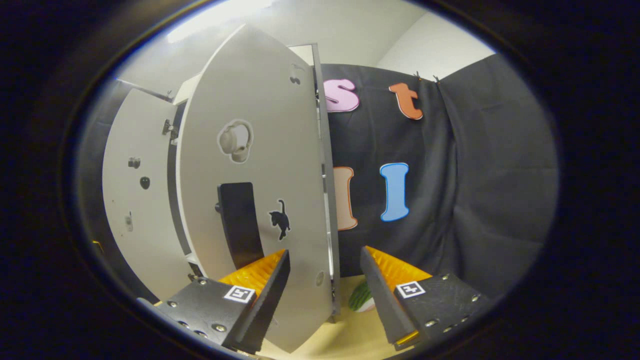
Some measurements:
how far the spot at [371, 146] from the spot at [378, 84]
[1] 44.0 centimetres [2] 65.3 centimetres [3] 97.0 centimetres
1
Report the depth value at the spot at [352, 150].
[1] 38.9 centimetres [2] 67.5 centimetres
2
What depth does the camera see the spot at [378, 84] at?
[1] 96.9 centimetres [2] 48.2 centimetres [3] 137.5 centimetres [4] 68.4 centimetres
4
